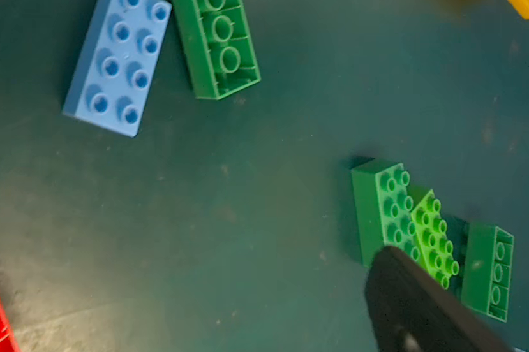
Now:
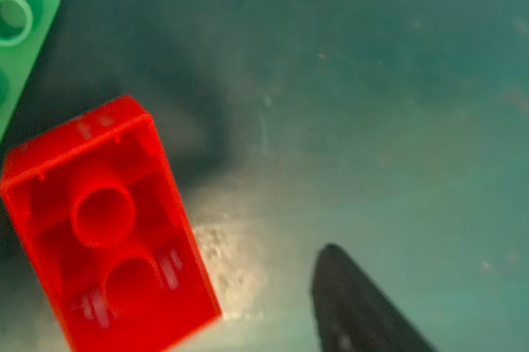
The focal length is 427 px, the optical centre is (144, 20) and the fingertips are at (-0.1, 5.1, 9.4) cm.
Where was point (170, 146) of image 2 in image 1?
[4, 281]
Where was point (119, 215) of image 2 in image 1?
out of view
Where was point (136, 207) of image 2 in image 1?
out of view
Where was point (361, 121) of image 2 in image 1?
[130, 241]
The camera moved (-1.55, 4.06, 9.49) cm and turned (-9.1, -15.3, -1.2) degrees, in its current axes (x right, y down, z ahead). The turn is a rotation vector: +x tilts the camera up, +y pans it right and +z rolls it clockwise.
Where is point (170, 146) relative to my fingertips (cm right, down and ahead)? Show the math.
In image 1: (4, 281)
Lens distortion: small
Corrected for the turn = (4, 281) rotated by (9.1, 15.3, 1.2) degrees = (125, 184)
Disparity in x = 125 − 170 = -45 px
Pixels from centre = 125 − 144 = -19 px
Depth = (focal length × move right − pixels from centre × move ahead) ÷ disparity = (427 × (-1.55) − (-19) × 9.49) ÷ (-45) = (-661.85 − (-180.31)) ÷ (-45) = -481.54 ÷ (-45) = 10.7 cm
Right of the camera ≈ 0.7 cm
Down from the camera ≈ 2.9 cm
From the fingertips = (right, down, depth) − fingertips = (0.7, 2.9, 10.7) − (-0.1, 5.1, 9.4) = (0.8, -2.2, 1.3) cm
If I closed now, would that point be between the fingertips? no
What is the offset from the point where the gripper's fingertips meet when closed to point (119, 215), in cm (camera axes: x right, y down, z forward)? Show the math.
In image 1: out of view, so can't triangulate
Depth ≈ 8.9 cm
Right of the camera ≈ -0.5 cm
Down from the camera ≈ 3.8 cm
From the fingertips = (right, down, depth) − fingertips = (-0.5, 3.8, 8.9) − (-0.1, 5.1, 9.4) = (-0.4, -1.3, -0.5) cm
If I closed now, would that point be between the fingertips? maybe
